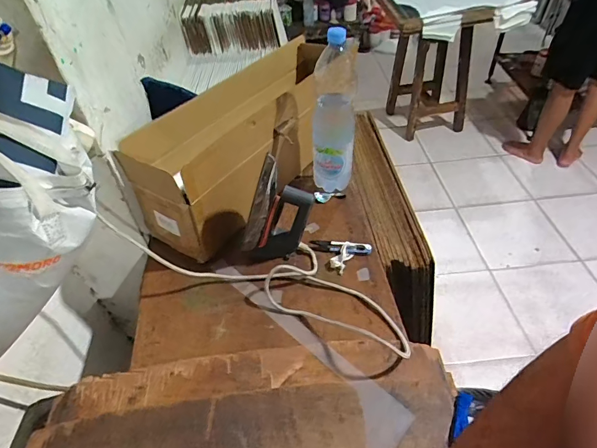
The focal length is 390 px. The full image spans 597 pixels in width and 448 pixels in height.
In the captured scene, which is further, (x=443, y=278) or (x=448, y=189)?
(x=448, y=189)

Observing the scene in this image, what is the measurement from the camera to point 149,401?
58.7cm

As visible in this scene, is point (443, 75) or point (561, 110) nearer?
point (561, 110)

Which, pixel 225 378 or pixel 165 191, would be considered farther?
pixel 165 191

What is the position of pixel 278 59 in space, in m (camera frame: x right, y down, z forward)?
(-0.049, -0.415, 0.988)

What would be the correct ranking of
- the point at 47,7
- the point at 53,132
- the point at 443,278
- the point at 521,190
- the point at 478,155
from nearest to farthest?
the point at 53,132, the point at 47,7, the point at 443,278, the point at 521,190, the point at 478,155

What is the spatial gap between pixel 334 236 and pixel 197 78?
5.763ft

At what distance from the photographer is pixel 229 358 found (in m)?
0.626

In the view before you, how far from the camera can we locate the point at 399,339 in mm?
631

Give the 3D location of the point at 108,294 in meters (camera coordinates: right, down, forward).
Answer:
(-0.452, 0.169, 0.932)

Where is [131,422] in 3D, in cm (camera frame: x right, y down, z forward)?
(-24.2, 28.9, 56.9)

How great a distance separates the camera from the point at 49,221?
0.350m

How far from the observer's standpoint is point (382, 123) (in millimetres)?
2708

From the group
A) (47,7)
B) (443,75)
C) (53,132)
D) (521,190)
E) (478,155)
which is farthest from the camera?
(443,75)

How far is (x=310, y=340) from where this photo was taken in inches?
25.21

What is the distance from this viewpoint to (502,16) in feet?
5.897

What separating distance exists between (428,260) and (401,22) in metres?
1.518

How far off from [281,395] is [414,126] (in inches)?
85.97

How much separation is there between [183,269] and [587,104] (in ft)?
7.813

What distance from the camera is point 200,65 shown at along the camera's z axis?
2183 millimetres

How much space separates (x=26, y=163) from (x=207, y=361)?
0.398m

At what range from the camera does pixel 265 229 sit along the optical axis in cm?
73.8

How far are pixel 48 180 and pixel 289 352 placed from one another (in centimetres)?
42.5
